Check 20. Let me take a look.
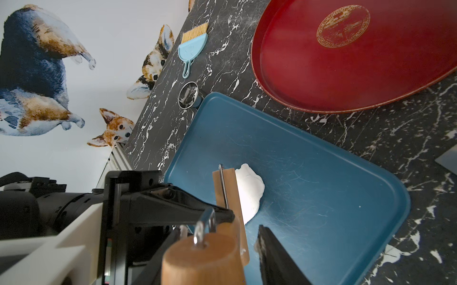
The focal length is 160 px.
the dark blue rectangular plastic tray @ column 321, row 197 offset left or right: 14.4 cm to the right
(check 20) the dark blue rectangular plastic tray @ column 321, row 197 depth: 23.3 cm
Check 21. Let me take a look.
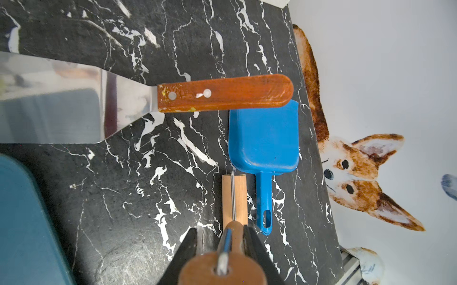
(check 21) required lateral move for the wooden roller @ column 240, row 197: right
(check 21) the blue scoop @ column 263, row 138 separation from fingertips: 14.6 cm
